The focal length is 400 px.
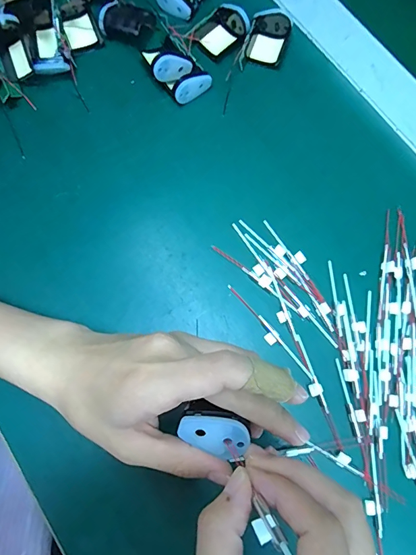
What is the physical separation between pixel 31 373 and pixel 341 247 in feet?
0.792

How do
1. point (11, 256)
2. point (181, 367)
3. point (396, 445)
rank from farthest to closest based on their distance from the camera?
point (11, 256) → point (396, 445) → point (181, 367)

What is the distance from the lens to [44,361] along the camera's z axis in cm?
22.3

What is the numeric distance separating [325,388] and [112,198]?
22.8 centimetres

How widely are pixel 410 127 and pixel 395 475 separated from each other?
0.278 m

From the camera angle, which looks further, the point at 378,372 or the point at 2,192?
the point at 2,192

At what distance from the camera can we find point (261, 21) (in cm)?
37.0

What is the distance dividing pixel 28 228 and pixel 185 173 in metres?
0.137

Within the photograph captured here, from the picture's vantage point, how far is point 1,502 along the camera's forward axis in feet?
1.125

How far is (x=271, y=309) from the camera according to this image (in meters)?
0.309

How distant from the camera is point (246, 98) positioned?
0.364 m

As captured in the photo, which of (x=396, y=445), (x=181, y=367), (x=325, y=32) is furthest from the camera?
(x=325, y=32)

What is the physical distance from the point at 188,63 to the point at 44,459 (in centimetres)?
34.1

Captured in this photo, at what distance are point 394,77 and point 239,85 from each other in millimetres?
136

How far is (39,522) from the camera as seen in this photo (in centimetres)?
32.1

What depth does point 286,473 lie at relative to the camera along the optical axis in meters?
0.174

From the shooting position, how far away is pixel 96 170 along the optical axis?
1.143ft

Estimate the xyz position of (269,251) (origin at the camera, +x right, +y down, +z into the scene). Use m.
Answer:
(0.049, -0.020, 0.322)

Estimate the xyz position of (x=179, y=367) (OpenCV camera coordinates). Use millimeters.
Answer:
(-13, 41, 179)

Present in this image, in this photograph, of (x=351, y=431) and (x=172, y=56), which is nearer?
(x=351, y=431)

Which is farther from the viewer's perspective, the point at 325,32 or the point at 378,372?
the point at 325,32

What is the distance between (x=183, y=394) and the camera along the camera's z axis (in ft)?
0.581

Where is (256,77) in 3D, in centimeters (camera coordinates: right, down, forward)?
(4.3, -17.8, 36.8)
